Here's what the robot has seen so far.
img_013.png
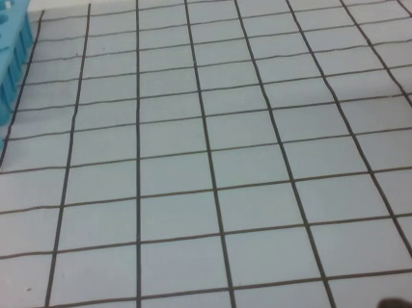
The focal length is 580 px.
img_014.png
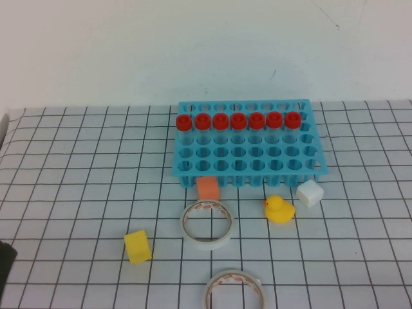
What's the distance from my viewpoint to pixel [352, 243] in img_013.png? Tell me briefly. 33.1 cm.
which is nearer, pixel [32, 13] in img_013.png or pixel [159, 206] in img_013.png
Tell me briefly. Pixel [159, 206] in img_013.png is the nearer one.
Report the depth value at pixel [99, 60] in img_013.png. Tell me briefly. 51.2 cm or so.
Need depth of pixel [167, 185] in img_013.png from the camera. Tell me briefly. Roughly 37.6 cm from the viewpoint.
